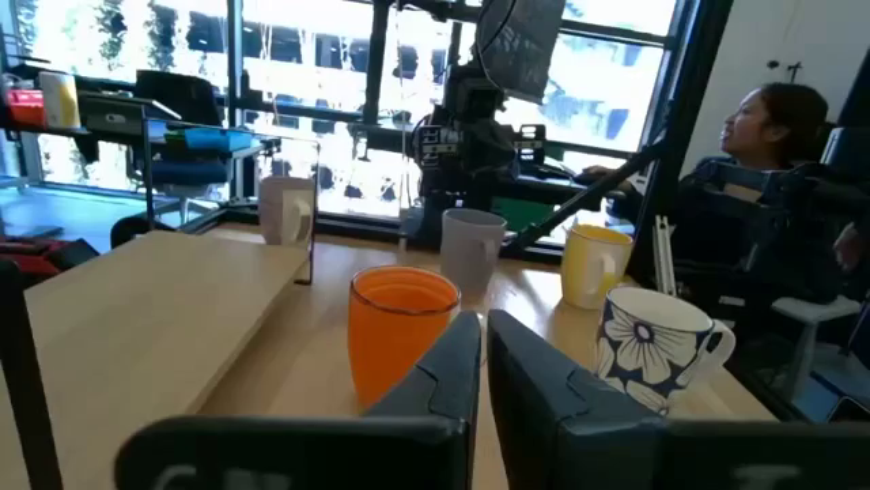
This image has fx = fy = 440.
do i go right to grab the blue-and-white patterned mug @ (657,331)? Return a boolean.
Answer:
True
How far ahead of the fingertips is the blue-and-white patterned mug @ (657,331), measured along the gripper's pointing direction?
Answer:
About 7.8 in.
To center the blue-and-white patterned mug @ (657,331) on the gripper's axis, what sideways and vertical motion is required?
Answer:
Right by 6.1 in, down by 4.6 in.
